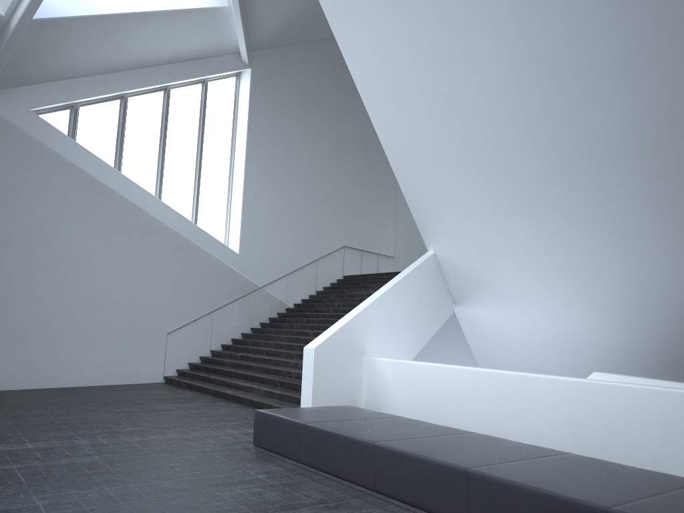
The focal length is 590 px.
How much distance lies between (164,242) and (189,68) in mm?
4983

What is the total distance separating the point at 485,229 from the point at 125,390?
8.82m

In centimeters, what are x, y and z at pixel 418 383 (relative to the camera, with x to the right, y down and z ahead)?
(135, 225, 1048)

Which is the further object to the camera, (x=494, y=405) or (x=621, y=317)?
(x=621, y=317)

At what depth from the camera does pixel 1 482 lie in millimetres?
5678

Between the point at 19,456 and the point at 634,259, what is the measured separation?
380 inches

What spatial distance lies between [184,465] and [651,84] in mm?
7356

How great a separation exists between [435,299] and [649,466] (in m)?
8.46

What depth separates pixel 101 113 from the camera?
15.1m

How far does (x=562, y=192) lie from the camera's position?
33.6 ft

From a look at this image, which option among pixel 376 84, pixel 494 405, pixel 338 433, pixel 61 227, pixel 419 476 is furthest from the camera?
pixel 61 227

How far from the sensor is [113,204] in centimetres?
1460

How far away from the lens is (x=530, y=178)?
415 inches

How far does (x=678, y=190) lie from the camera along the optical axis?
27.8 ft

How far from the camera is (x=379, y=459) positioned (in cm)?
545

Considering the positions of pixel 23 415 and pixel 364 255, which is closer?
pixel 23 415

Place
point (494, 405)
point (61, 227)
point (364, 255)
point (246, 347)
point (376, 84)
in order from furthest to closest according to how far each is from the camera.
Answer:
point (364, 255), point (246, 347), point (61, 227), point (376, 84), point (494, 405)

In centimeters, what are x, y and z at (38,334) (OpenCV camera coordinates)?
(-669, 173, 1305)

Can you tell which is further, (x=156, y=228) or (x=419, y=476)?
(x=156, y=228)

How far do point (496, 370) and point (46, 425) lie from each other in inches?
268

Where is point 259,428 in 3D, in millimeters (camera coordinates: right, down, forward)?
(-1007, 2100, 7232)

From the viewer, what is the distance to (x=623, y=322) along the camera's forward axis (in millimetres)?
11836

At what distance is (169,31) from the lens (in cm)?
1470
